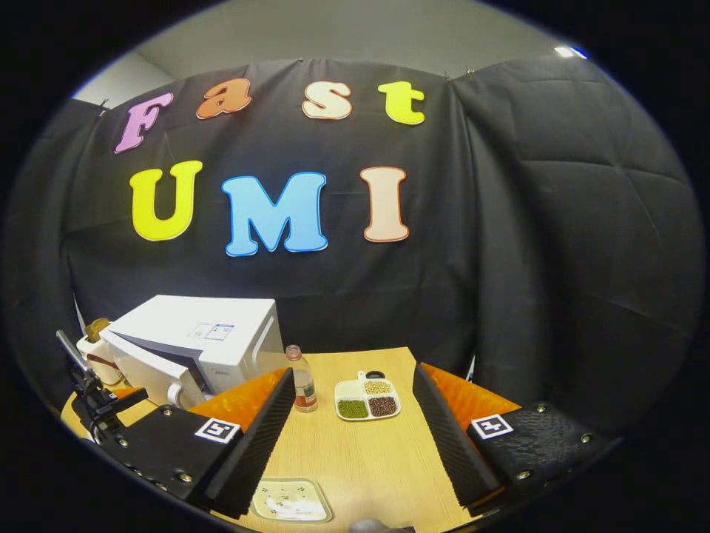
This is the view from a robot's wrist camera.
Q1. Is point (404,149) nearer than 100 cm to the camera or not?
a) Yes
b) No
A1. a

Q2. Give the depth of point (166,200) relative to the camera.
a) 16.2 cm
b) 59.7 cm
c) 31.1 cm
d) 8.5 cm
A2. b

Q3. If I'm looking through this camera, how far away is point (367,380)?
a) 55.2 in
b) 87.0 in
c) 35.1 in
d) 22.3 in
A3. d

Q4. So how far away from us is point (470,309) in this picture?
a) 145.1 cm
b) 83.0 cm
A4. b

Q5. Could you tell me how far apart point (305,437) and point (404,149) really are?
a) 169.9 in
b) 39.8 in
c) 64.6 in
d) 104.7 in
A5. b

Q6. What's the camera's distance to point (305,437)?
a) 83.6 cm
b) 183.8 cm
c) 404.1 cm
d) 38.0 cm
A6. d

